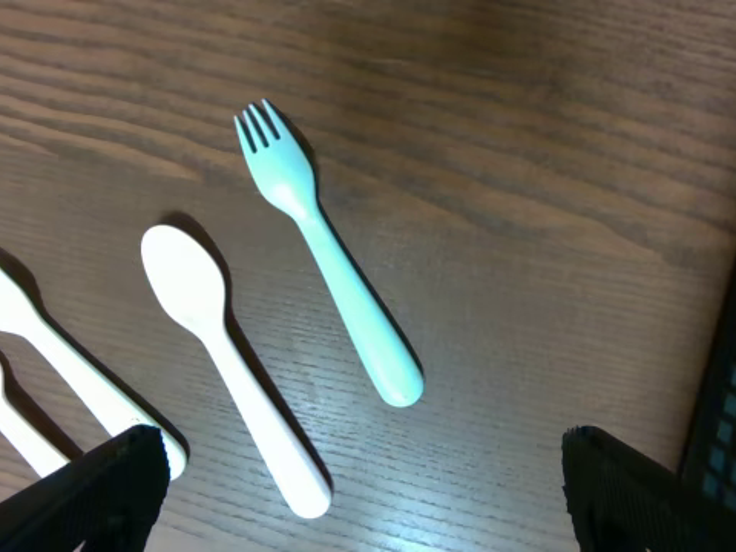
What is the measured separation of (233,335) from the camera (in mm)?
243

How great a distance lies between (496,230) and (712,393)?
121 millimetres

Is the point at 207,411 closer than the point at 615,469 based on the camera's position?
No

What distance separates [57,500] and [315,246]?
6.91 inches

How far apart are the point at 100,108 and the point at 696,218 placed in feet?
0.942

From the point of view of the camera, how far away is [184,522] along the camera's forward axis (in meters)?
0.252

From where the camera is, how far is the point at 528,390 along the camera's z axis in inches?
9.52

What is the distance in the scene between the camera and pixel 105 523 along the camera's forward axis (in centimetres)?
7.7

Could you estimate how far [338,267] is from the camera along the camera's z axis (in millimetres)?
235

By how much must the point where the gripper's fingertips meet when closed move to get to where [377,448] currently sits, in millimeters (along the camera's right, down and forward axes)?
(8, 51, 151)

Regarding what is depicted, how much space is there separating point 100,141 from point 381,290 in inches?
6.05

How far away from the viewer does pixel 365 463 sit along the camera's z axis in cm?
24.7

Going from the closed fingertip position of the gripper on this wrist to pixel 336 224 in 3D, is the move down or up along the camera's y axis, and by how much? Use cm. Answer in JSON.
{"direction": "up", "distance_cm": 5.8}

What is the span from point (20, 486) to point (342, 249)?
0.210 metres

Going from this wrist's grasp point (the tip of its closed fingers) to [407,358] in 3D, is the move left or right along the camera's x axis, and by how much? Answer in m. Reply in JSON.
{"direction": "right", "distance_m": 0.021}

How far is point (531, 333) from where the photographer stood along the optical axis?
0.786 feet

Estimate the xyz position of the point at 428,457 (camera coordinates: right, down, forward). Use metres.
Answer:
(0.030, 0.090, 0.246)

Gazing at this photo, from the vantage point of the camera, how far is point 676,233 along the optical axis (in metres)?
0.234

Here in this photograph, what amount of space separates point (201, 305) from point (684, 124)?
0.785ft

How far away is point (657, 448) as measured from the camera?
242 millimetres

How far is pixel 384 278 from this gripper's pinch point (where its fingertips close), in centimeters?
14.8

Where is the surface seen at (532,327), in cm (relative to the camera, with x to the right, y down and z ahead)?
(7.8, 2.5, 23.9)

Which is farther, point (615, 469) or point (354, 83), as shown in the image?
point (354, 83)

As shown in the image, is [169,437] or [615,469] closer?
[615,469]

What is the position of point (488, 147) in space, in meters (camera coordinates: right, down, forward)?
(0.056, -0.060, 0.233)
